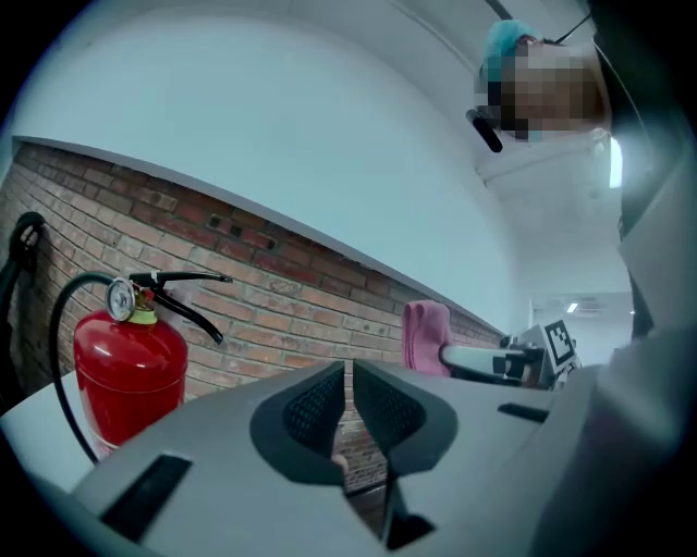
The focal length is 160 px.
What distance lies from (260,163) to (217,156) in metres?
0.121

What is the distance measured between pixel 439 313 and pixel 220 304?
54.5cm

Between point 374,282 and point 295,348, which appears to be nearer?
point 295,348

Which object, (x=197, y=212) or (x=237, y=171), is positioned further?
(x=197, y=212)

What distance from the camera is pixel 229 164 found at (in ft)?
1.040

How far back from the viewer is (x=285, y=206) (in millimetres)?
389

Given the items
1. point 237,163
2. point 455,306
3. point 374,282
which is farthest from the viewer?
point 455,306

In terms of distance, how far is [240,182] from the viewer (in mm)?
333

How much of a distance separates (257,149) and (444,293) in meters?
0.901

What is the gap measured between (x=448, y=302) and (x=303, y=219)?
0.807 metres

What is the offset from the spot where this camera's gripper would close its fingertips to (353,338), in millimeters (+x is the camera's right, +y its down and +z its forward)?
(20, 184, 517)

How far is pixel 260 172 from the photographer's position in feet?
1.170

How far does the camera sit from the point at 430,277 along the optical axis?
0.656 m

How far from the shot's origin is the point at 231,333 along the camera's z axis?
1.409 feet

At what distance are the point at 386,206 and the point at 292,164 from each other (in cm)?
33.6

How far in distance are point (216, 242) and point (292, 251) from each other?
24.5 cm

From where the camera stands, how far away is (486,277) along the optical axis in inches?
40.01

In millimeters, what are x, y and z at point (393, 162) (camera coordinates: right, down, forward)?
(197, -486, 588)

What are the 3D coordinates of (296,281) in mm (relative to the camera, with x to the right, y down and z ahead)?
(-165, 8, 536)

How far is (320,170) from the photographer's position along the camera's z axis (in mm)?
436

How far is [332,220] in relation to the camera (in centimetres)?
44.9

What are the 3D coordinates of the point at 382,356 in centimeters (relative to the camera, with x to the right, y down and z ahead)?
(16.4, 34.9, 69.3)

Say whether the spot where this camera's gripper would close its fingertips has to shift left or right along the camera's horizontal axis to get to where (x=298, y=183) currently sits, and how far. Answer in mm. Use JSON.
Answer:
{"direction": "left", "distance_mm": 138}

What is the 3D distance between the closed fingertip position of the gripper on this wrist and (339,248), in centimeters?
43.8

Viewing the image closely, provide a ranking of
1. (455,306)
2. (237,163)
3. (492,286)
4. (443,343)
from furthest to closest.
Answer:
(492,286) → (455,306) → (237,163) → (443,343)

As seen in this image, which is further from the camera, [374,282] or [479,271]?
[479,271]

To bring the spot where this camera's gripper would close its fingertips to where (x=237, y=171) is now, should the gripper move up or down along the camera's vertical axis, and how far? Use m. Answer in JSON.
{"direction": "up", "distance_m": 0.327}
